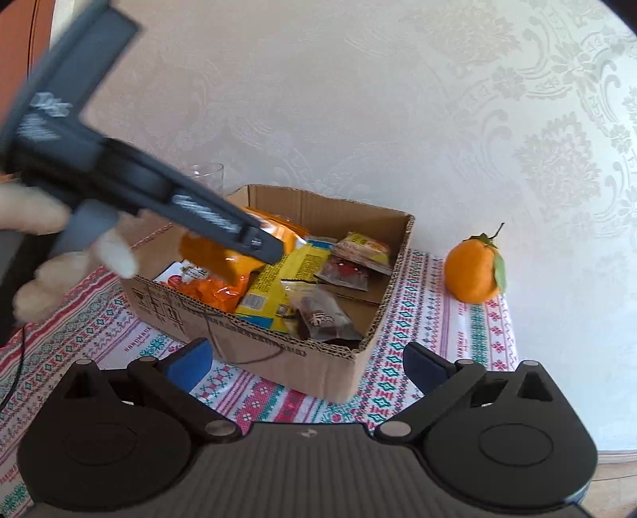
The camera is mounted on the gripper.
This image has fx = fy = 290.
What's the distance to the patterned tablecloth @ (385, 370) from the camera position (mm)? 258
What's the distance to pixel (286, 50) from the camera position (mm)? 346
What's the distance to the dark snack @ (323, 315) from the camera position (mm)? 260
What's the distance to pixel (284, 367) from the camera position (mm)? 209
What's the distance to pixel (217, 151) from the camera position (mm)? 480
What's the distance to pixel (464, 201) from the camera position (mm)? 371
